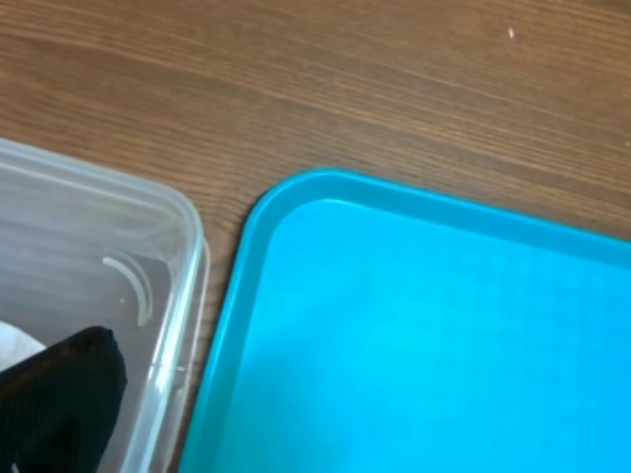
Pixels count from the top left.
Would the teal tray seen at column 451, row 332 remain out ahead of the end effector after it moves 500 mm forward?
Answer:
no
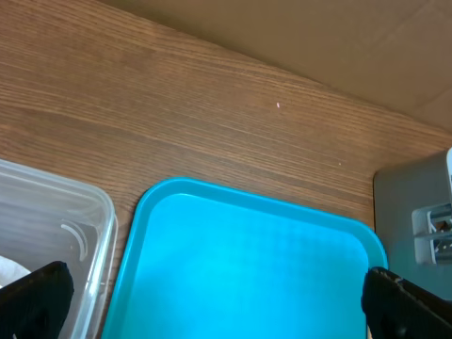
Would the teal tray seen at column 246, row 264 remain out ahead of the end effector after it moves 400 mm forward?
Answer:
no
